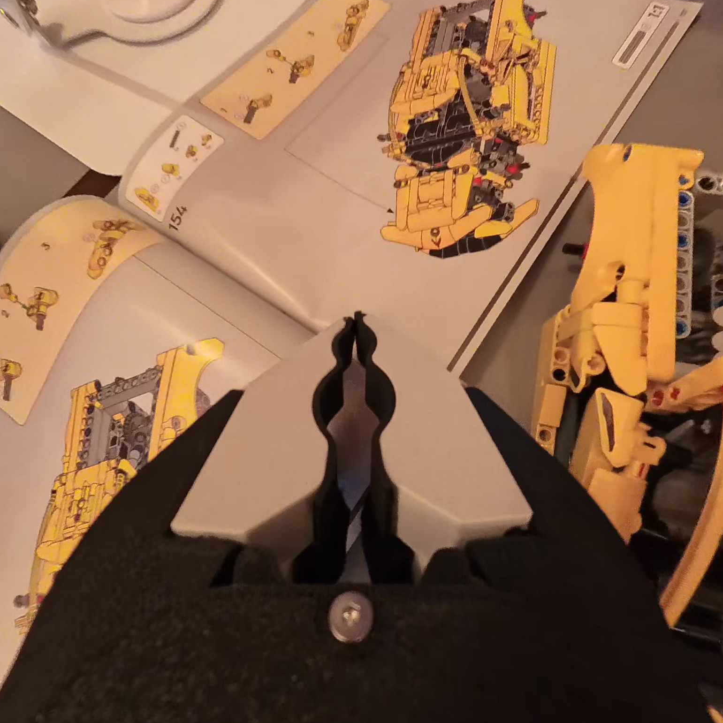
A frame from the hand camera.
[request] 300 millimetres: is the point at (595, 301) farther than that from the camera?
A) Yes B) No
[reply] B
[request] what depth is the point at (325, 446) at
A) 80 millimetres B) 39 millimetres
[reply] A
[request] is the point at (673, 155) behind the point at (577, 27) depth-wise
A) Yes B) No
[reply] B
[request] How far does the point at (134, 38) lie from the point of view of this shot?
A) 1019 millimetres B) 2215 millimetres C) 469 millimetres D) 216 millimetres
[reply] D
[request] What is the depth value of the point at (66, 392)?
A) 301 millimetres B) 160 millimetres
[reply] B
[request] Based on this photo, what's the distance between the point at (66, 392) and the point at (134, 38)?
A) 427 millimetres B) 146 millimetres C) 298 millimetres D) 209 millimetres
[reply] D
